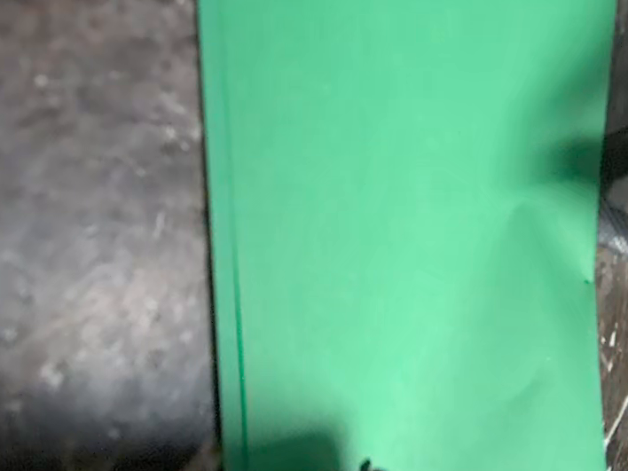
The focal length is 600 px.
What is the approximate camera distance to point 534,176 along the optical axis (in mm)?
117

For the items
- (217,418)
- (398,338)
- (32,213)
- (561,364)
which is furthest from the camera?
(561,364)

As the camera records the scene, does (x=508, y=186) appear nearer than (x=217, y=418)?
No

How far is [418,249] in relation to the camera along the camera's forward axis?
9.5 cm

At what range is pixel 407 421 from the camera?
0.104 metres

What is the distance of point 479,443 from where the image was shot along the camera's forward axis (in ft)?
0.402

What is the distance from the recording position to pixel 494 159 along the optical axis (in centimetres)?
10.5

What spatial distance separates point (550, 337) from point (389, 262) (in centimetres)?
6.7

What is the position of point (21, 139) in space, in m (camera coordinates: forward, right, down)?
(0.052, -0.025, -0.008)

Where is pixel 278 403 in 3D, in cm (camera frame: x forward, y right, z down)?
(8.0, -0.4, 2.0)

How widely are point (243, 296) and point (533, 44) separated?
7.2 cm

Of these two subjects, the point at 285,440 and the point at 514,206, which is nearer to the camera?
the point at 285,440

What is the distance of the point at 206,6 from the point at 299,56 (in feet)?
0.045

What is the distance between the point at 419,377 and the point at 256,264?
42 mm

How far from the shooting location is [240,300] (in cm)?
7.2

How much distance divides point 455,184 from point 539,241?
0.119 feet

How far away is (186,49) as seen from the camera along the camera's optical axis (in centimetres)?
6.0

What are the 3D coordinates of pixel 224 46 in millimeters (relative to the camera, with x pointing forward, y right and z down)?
(63, -10, -19)

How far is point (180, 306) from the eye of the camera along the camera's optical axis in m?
0.067

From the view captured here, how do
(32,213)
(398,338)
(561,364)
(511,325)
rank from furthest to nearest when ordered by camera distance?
(561,364)
(511,325)
(398,338)
(32,213)

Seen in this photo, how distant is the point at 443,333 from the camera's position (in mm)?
105

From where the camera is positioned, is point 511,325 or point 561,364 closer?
point 511,325

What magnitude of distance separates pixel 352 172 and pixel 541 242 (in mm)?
63
